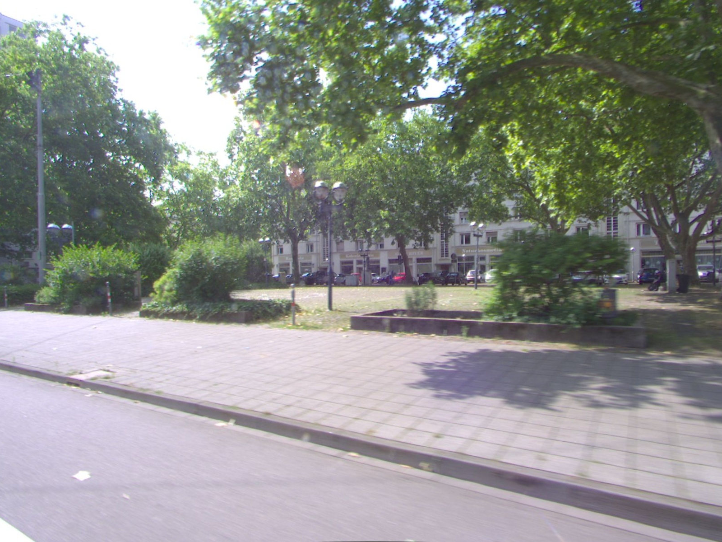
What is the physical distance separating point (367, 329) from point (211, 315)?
5.11 meters

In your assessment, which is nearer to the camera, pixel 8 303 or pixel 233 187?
pixel 8 303

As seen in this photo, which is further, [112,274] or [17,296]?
[17,296]

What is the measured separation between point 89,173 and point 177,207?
63.4 feet

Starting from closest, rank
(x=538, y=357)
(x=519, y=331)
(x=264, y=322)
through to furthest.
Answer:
(x=538, y=357), (x=519, y=331), (x=264, y=322)

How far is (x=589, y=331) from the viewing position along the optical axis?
24.5ft

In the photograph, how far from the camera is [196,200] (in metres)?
54.7

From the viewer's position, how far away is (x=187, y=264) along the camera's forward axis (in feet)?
43.2

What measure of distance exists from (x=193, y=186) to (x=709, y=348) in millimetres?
55482

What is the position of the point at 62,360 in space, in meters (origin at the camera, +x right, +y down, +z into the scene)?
(-5.25, 1.52, 7.91)

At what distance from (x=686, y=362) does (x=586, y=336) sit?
60.0 inches

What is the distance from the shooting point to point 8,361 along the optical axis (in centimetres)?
805

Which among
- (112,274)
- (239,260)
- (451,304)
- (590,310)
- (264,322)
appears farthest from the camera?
(112,274)

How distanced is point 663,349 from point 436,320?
3.88 m

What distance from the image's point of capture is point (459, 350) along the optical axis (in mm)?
7552

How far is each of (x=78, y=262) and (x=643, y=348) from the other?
59.5 ft

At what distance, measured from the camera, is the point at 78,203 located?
34.2 meters

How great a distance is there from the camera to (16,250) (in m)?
70.8

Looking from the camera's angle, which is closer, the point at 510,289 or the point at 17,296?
the point at 510,289

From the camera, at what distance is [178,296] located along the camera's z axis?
45.4ft

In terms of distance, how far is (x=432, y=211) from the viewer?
151 feet

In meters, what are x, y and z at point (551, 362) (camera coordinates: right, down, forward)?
(2.81, 1.30, 6.44)

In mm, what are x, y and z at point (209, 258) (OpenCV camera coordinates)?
(-4405, -344, 13007)
